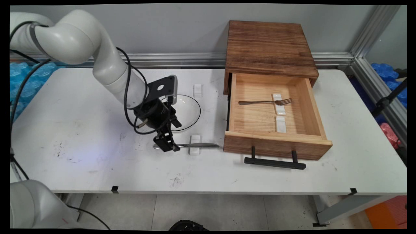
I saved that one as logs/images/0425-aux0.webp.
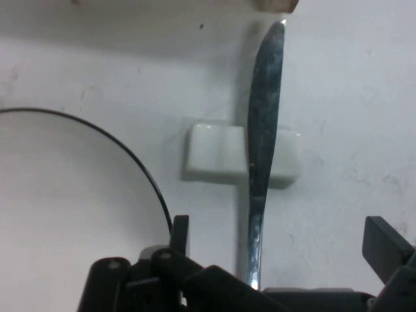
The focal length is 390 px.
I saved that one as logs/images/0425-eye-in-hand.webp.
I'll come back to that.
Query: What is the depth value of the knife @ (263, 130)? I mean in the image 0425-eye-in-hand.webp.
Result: 25.5cm
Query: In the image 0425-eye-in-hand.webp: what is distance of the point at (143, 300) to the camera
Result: 11.9cm
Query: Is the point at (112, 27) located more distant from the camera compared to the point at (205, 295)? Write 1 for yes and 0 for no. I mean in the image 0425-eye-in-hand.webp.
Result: 1
